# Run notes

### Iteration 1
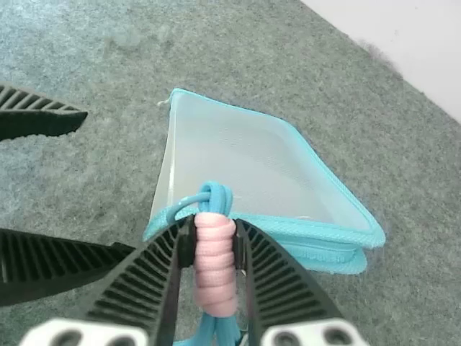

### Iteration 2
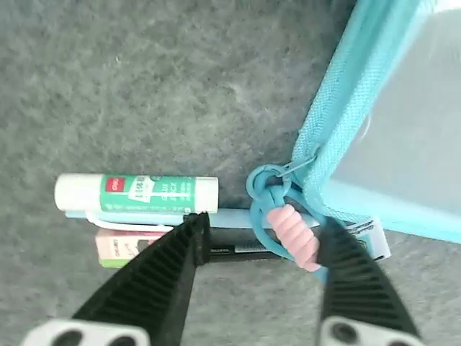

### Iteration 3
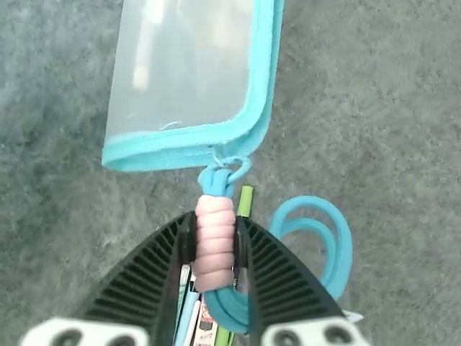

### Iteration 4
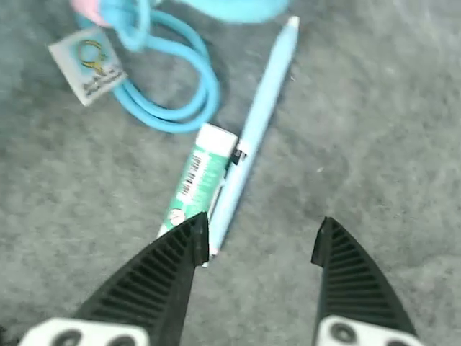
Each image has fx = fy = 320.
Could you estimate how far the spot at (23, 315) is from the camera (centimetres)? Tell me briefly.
19.7cm or so.

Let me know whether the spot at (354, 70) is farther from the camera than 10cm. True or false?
true

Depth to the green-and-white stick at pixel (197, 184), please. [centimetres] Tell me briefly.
I'd say 17.0cm.

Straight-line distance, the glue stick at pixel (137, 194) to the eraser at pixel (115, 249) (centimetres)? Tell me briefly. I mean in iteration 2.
Around 3.9cm, point to point.

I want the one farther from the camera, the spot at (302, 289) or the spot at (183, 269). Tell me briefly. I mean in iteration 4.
The spot at (302, 289) is the farther one.

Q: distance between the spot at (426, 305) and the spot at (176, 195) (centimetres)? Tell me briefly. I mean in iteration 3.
Approximately 24.7cm.

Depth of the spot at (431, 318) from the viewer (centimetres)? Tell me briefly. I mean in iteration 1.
Its depth is about 28.2cm.

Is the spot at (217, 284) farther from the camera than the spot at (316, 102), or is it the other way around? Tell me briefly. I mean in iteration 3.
The spot at (316, 102) is farther.

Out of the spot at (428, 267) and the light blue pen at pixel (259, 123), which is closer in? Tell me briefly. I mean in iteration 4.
Pretty sure it's the light blue pen at pixel (259, 123).

